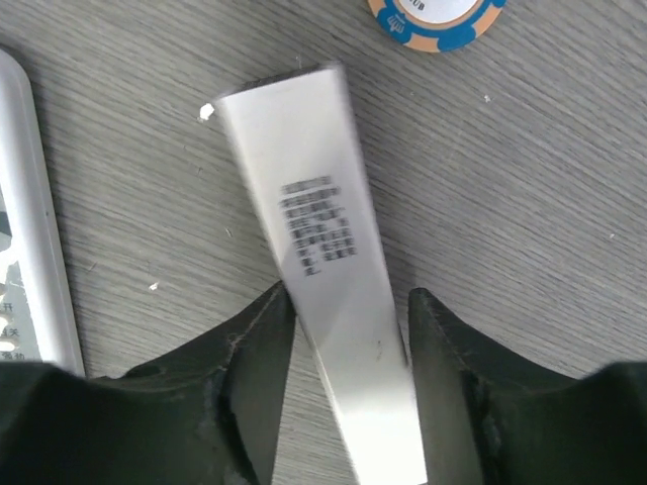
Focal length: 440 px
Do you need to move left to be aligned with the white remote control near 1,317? Yes.
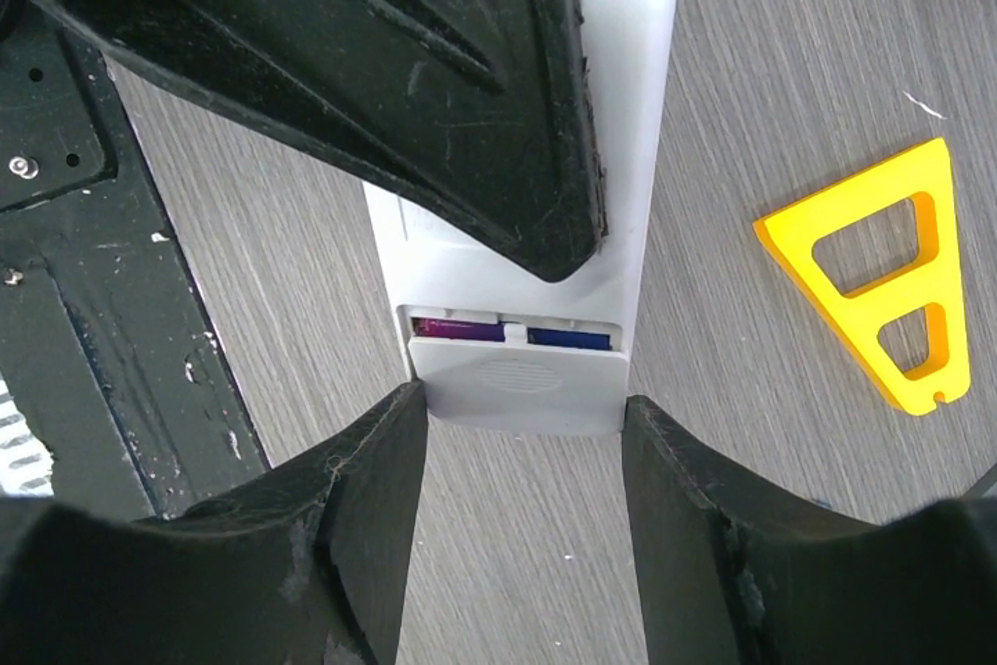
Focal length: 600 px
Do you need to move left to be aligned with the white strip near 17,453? Yes.
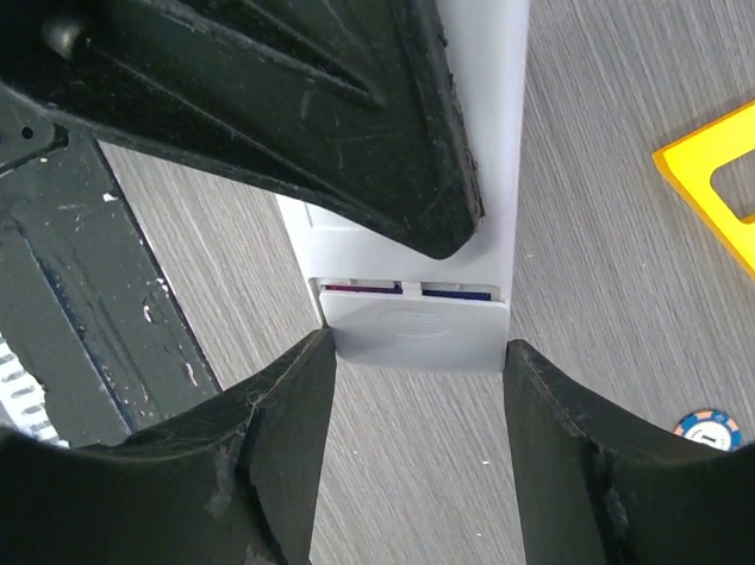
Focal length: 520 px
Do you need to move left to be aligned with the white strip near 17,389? Yes.
